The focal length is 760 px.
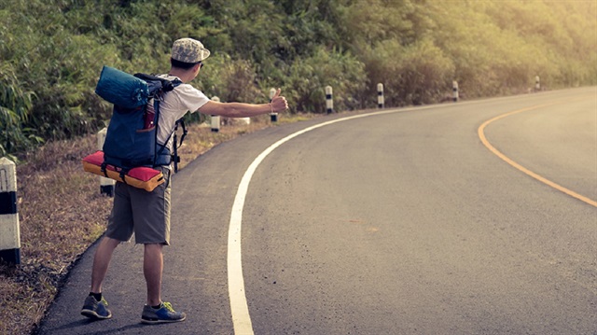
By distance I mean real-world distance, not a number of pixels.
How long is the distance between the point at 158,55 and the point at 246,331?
731 inches

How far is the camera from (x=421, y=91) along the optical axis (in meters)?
29.9

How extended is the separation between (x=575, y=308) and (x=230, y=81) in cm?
1688

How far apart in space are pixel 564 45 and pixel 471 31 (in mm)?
14046

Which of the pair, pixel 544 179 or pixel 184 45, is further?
pixel 544 179

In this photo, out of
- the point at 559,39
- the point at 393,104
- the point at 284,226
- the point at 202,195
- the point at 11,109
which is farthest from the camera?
the point at 559,39

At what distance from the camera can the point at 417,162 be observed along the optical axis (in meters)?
12.6

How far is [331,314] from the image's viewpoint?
5293 millimetres

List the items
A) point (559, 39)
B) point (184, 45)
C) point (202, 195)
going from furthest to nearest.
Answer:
point (559, 39) → point (202, 195) → point (184, 45)

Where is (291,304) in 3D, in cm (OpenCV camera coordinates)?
(-5, 99, 552)

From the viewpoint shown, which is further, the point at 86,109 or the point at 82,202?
the point at 86,109

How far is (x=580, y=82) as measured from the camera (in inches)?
1886

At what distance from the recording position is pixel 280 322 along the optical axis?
514 centimetres

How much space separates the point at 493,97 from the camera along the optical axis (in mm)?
33031

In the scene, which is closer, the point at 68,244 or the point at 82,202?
the point at 68,244

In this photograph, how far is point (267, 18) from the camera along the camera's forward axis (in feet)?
93.0

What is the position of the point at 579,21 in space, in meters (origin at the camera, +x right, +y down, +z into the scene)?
(21.10, -10.92, 57.25)

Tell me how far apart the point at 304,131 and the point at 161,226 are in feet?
41.4

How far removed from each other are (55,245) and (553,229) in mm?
4989

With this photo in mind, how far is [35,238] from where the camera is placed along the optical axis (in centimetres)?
760

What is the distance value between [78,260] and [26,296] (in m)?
1.05

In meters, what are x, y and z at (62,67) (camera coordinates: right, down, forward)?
(-5.05, -2.14, 16.34)

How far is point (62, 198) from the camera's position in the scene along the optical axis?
9.73m
